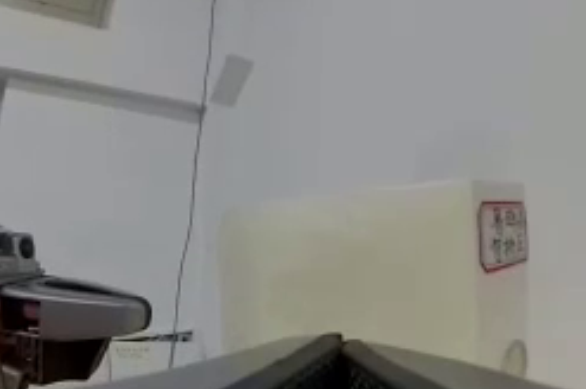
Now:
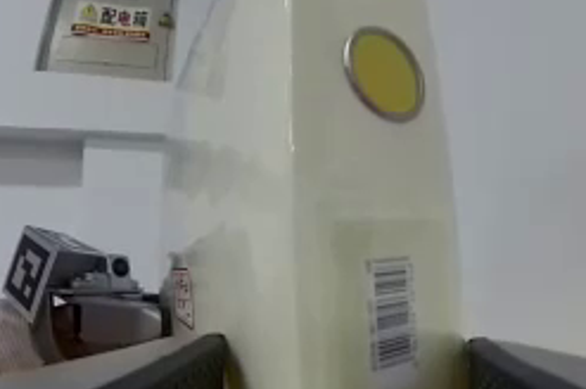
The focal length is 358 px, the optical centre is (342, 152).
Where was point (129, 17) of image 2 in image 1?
out of view
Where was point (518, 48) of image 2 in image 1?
[459, 37]
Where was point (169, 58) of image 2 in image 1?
[108, 5]
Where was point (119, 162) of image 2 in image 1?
[40, 108]
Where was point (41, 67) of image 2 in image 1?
out of view
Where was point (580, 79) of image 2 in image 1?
[512, 70]
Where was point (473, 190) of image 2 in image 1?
[400, 167]
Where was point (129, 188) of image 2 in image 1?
[48, 137]
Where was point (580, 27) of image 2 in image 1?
[518, 23]
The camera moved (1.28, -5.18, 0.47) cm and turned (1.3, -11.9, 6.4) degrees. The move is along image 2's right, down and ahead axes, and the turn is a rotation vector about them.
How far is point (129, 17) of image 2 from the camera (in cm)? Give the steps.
Same point in image 1: out of view, so can't triangulate
Depth by eye ~ 115.8 cm
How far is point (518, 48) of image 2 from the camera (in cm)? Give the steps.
Same point in image 1: (459, 37)
Lens distortion: too large to triangulate
Depth by eye ~ 60.1 cm
